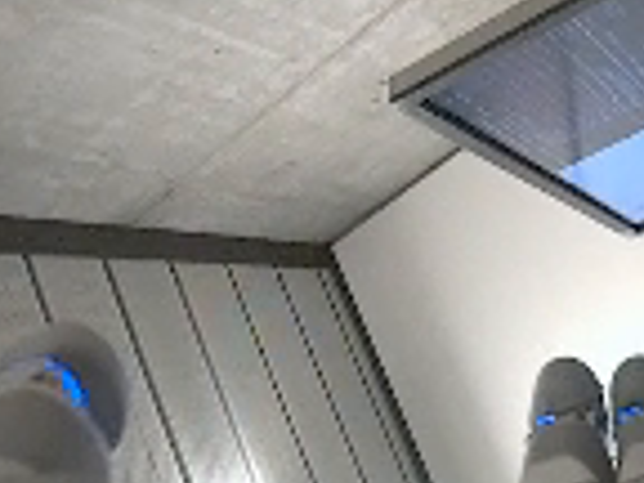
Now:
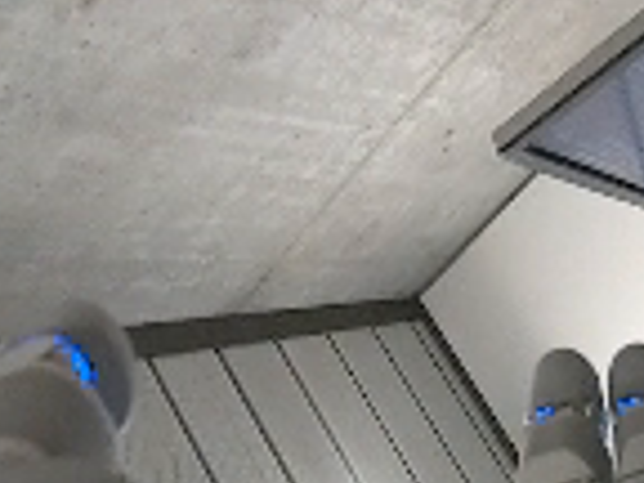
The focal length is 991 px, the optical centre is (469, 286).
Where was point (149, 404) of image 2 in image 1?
[18, 303]
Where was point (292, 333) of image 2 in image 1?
[188, 257]
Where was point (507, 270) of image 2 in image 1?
[421, 236]
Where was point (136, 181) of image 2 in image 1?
[31, 63]
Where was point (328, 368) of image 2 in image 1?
[221, 301]
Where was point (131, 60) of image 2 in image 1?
out of view
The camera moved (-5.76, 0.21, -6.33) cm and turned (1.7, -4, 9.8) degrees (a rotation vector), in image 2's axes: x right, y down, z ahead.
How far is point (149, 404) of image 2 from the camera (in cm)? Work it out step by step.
Match in image 1: (18, 303)
Lens distortion: small, but non-square pixels can throw off triangulation
Depth by eye ≈ 197.2 cm
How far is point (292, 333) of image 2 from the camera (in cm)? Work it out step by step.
Match in image 1: (188, 257)
Lens distortion: small
Corrected for the turn = (188, 257) rotated by (-1.7, 4, -9.8) degrees = (263, 328)
Shift in x = 263 − 292 = -29 px
Pixels from centre = 263 − 469 = -206 px
Depth = (focal length × move right − pixels from centre × move ahead) / shift = (991 × (-5.76) − (-206) × (-6.33)) / (-29) = (-5708.16 − 1303.98) / (-29) = -7012.14 / (-29) = 241.8 cm
